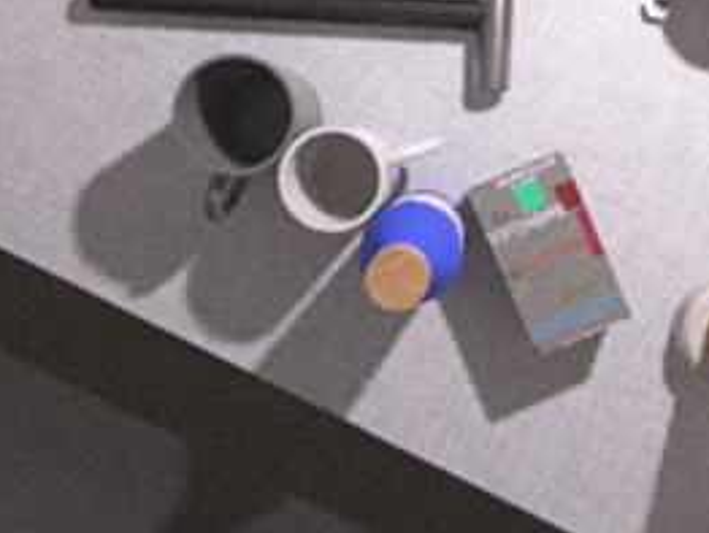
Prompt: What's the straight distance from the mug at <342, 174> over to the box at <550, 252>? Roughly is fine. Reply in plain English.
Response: A straight line from the mug at <342, 174> to the box at <550, 252> would be 17 cm long.

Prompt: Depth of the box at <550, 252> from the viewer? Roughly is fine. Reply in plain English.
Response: The distance between the lens and the box at <550, 252> is 59 cm.

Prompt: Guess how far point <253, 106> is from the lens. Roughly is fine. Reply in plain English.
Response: Point <253, 106> appears at a camera distance of 67 cm.

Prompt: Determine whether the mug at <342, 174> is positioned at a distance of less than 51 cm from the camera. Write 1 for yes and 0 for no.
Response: 0

